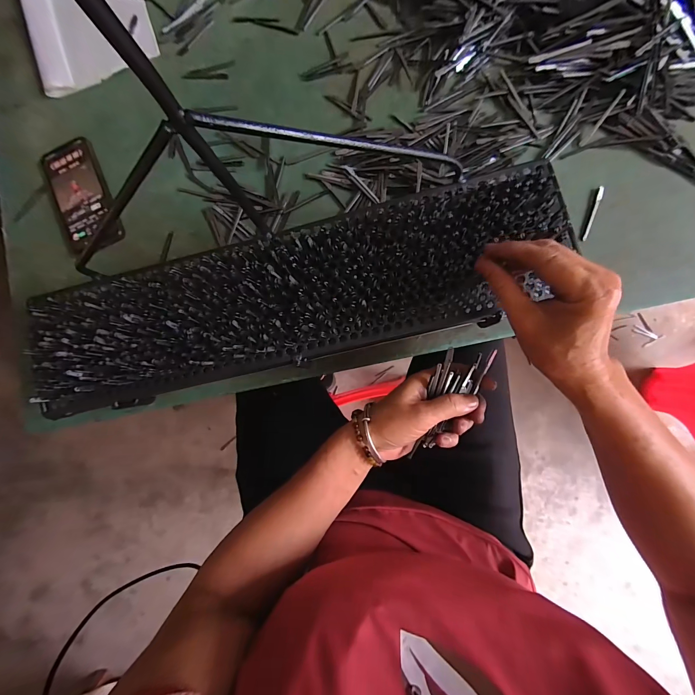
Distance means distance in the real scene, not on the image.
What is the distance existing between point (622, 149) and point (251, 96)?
0.476 meters

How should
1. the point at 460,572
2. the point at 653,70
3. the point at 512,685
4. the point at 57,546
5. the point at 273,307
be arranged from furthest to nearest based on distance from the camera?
the point at 57,546
the point at 653,70
the point at 273,307
the point at 460,572
the point at 512,685

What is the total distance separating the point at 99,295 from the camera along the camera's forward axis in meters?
0.329

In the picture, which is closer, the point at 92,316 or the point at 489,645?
the point at 489,645

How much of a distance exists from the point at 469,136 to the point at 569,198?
5.65 inches

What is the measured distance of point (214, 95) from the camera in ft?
1.380

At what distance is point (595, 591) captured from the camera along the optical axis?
88.2 cm

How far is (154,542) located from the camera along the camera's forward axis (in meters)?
1.018

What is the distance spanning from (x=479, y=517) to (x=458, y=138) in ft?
1.595

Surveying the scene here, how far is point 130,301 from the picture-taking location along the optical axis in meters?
0.326

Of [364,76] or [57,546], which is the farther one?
[57,546]

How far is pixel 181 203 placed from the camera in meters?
0.434

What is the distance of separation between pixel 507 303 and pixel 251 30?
52.7 cm

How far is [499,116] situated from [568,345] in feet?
1.098

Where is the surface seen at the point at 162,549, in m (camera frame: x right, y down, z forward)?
(-0.619, 0.678, 1.018)

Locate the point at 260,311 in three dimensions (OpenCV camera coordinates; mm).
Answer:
(-88, -37, 310)

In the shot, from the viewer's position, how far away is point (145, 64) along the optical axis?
15.1 centimetres

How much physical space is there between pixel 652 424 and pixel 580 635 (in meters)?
0.155

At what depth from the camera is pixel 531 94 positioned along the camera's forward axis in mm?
375

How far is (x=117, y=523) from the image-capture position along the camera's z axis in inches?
42.49

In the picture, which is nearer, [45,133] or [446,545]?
[446,545]

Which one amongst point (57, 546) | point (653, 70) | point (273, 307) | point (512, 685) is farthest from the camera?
point (57, 546)

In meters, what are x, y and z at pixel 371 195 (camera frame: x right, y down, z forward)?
(0.031, -0.194, 0.387)
